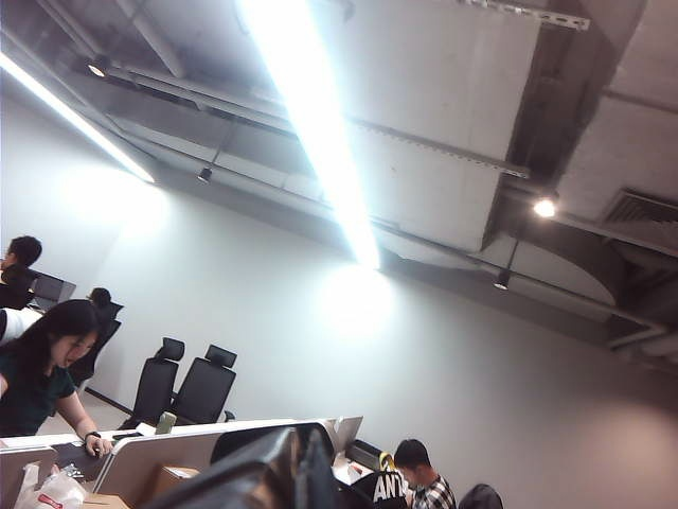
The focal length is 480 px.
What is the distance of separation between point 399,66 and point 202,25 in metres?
2.400

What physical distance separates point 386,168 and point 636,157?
1.491 metres

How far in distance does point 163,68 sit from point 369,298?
10.339 ft

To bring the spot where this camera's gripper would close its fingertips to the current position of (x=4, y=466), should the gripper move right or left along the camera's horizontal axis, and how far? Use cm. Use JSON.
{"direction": "left", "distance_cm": 58.3}

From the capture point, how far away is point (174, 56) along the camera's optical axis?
14.842 ft

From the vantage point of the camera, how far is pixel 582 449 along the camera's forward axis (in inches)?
178.13

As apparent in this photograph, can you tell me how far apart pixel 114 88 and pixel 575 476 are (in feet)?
20.615

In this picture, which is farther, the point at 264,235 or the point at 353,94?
the point at 264,235

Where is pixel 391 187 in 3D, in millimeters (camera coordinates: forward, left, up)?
(3561, -322, 510)

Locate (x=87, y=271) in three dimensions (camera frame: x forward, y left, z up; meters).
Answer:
(5.567, 3.003, -0.185)

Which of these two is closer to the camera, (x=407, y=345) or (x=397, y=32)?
(x=397, y=32)

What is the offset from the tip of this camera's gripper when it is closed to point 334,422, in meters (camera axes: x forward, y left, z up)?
(3.558, 0.096, -1.227)

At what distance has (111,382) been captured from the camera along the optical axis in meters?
5.223

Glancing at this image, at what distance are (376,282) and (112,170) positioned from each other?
3567 millimetres

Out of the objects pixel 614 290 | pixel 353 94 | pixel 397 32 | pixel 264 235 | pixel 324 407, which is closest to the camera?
pixel 397 32

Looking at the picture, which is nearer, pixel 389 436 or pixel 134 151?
pixel 389 436

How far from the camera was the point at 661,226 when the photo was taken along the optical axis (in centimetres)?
336.5

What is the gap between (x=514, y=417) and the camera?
4.699 meters

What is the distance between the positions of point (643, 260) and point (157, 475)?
4003mm

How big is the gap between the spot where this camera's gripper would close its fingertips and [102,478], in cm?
125.9

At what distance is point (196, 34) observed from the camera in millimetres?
4064

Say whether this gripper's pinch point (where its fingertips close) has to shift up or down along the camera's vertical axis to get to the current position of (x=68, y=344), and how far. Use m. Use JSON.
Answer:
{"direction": "down", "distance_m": 0.304}

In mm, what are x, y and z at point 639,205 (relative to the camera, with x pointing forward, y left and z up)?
(3214, -1936, 337)

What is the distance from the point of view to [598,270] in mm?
4070

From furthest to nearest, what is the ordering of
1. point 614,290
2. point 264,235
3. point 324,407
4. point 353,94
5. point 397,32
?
point 264,235 → point 324,407 → point 614,290 → point 353,94 → point 397,32

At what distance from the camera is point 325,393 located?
4.904 meters

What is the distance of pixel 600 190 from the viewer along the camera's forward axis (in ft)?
10.608
